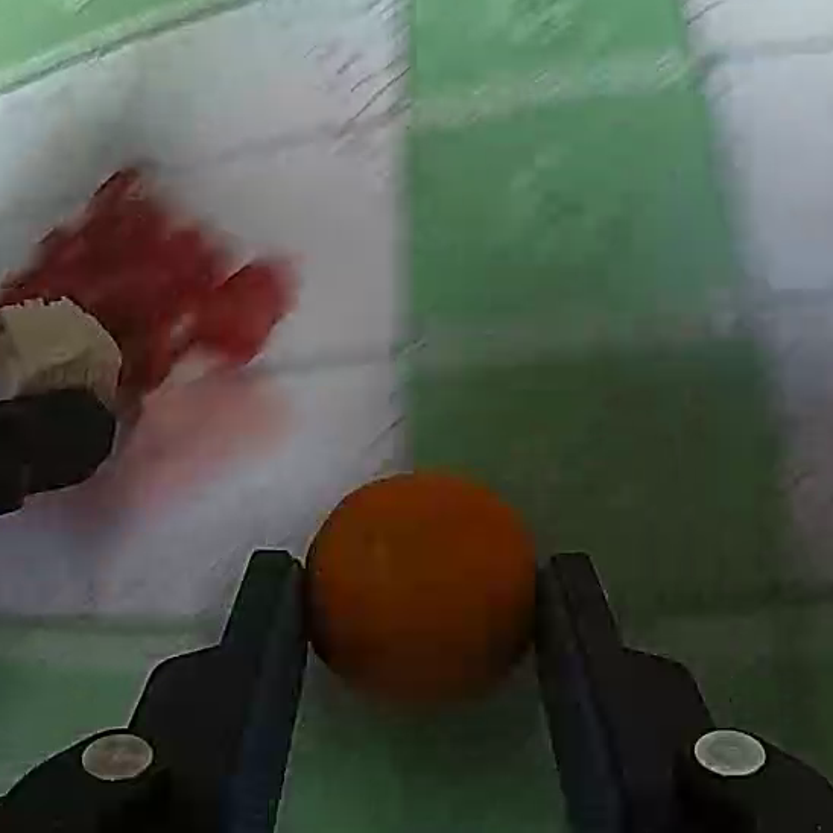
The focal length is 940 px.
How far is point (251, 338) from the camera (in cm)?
17.5
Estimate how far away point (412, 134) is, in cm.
17.8
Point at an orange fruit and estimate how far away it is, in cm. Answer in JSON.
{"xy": [418, 570], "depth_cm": 10.9}
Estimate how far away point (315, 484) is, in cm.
15.9
